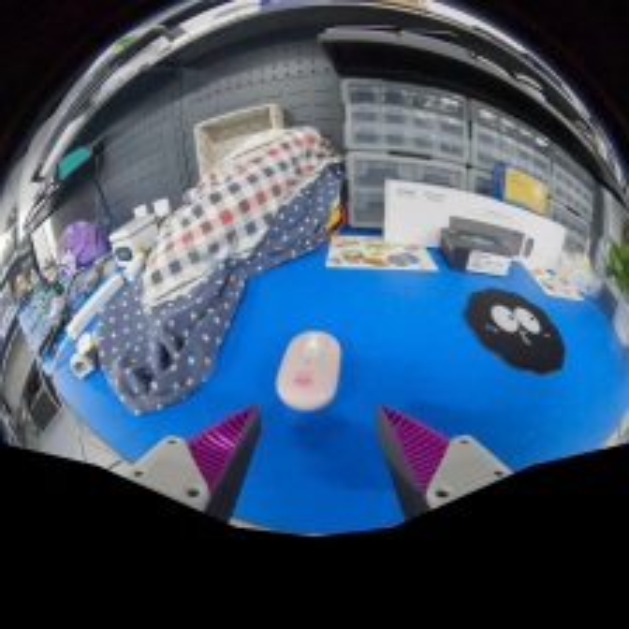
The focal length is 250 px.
Q1. Looking at the picture, what's the actual width of the small pale mouse near (310, 369)?
a: 11.1 cm
b: 21.3 cm
c: 5.8 cm
A1. c: 5.8 cm

Q2. Estimate the camera's range to the small pale mouse near (310, 369).
a: 12.1 cm
b: 6.3 cm
c: 23.1 cm
d: 44.1 cm
A2. c: 23.1 cm

